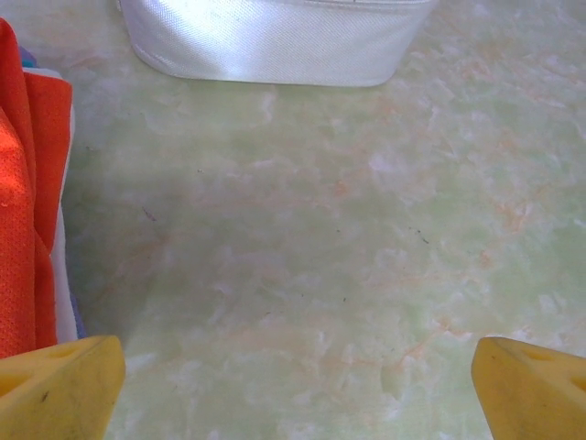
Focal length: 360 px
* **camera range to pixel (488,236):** 27.8 cm.
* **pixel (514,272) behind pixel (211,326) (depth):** 5.9 cm.
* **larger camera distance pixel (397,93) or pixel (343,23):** Pixel (397,93).
